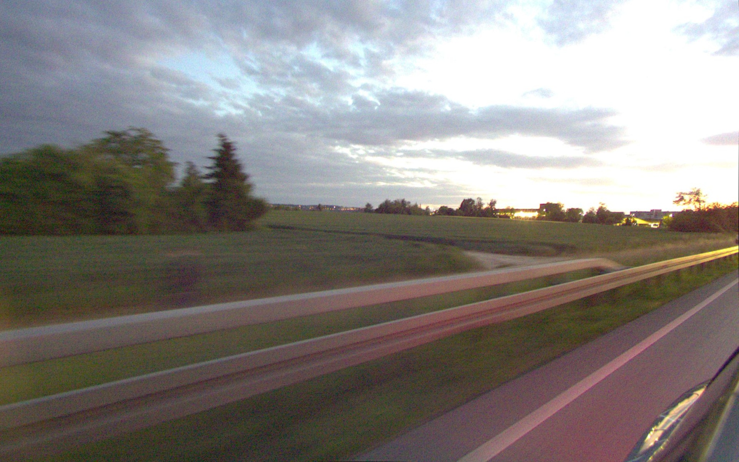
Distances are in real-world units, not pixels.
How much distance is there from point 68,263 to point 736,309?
1718 centimetres

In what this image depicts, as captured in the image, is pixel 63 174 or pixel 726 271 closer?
pixel 726 271

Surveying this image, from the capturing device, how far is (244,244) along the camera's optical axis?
2162 centimetres

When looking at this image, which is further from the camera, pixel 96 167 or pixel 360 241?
pixel 96 167

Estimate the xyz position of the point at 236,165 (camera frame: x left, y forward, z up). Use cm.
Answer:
(1279, 3813, 583)

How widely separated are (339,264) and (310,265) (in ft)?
4.12

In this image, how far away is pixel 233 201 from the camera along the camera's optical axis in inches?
1436

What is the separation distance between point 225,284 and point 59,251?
987 centimetres

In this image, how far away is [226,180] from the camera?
36778mm

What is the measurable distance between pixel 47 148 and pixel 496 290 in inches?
1285

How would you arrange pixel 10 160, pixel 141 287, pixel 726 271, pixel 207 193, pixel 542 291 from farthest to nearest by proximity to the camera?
pixel 207 193
pixel 10 160
pixel 726 271
pixel 141 287
pixel 542 291

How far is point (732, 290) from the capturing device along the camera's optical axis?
929 centimetres

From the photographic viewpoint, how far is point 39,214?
26513mm

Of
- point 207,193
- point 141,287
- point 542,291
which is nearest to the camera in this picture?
point 542,291

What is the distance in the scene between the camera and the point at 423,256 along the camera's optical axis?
17495mm

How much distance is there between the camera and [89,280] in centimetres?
1044

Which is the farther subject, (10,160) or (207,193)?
(207,193)

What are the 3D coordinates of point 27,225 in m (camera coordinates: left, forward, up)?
(23.12, 26.22, 0.04)

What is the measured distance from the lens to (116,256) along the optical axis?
47.0 ft

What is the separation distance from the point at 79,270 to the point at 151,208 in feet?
74.9

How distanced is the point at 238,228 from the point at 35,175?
1561 cm

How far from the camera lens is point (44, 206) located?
27.0 m

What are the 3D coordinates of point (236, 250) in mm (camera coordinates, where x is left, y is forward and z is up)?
(5983, 17894, -1060)
